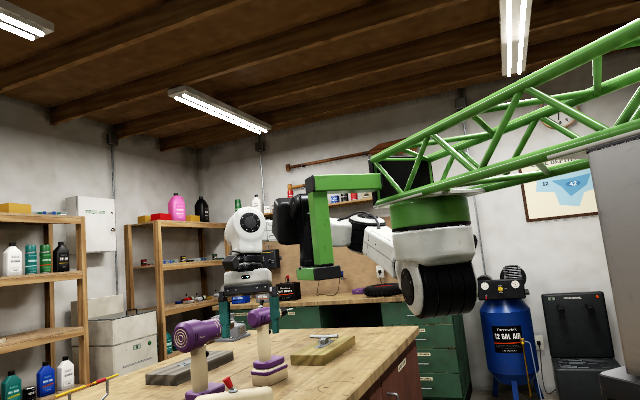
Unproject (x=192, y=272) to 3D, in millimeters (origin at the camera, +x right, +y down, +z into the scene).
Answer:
(-1432, 814, 4855)

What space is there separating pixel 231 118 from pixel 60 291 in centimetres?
194.1

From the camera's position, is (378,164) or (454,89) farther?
(454,89)

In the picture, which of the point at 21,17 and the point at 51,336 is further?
the point at 51,336

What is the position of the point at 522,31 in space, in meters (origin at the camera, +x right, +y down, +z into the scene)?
(1.201, -0.999, 2.563)

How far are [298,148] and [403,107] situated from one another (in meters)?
1.185

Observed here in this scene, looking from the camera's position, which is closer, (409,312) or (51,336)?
(51,336)

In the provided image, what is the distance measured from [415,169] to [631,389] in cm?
41.1

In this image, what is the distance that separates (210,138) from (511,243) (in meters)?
3.017

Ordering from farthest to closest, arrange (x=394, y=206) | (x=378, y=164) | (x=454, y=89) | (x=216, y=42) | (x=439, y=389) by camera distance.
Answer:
(x=454, y=89)
(x=439, y=389)
(x=216, y=42)
(x=378, y=164)
(x=394, y=206)

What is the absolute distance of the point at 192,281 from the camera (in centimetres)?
483.5

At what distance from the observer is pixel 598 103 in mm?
3572

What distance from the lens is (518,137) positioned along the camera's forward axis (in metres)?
3.795

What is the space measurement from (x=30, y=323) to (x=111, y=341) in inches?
23.49

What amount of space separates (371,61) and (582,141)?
2.836 meters

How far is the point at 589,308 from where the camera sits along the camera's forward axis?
3.290 m

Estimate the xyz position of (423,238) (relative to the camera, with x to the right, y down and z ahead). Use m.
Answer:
(0.172, 0.064, 0.720)

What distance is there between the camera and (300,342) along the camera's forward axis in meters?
2.019

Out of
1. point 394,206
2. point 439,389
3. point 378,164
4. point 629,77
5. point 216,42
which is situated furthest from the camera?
point 439,389

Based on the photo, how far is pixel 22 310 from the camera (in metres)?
3.140

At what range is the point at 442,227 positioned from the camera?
2.356 feet

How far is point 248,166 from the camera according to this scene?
4894mm

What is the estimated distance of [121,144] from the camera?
4.183 m
